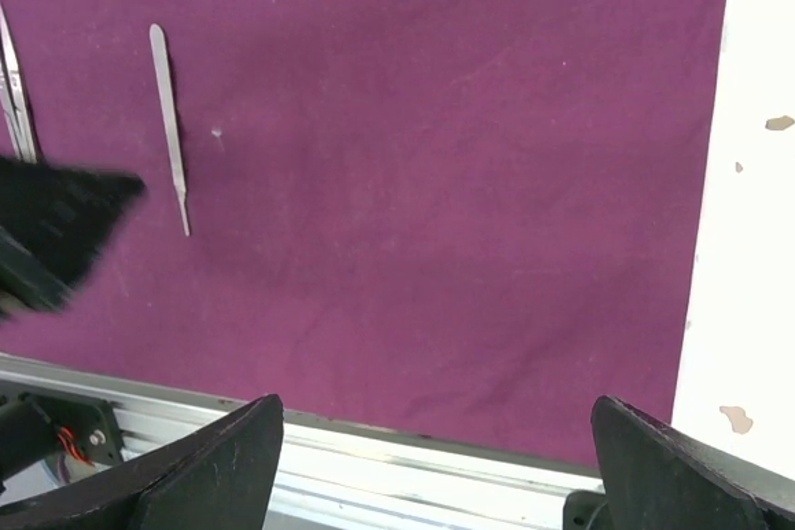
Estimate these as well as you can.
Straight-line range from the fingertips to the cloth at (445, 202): 16.1 cm.
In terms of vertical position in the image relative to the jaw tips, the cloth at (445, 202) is further up.
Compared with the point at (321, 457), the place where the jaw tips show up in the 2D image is higher.
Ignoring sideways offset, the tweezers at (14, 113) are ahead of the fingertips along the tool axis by 28.5 cm.
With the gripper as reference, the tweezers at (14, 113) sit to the left.
